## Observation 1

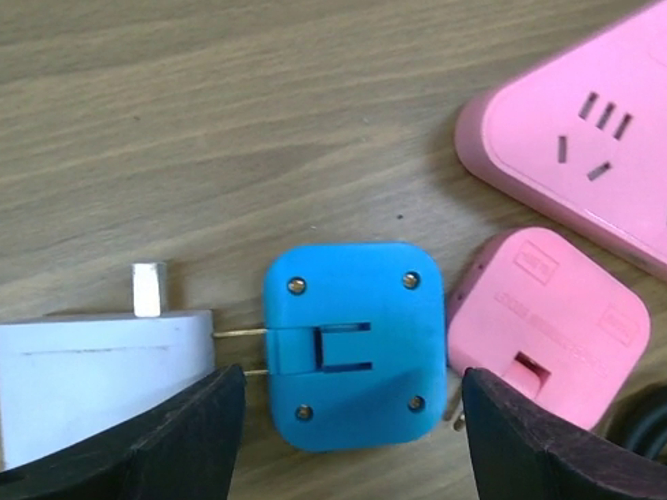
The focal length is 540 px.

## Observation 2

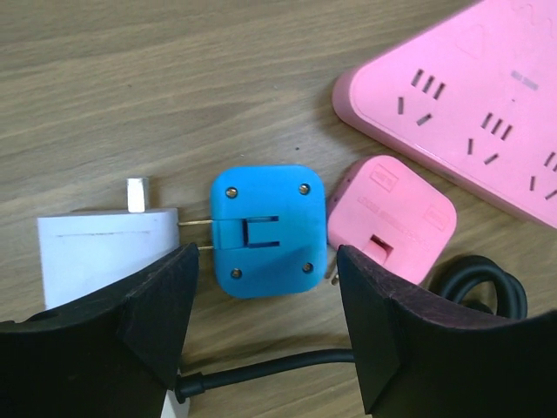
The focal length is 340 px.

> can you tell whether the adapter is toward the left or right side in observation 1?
right
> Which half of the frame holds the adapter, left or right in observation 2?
right
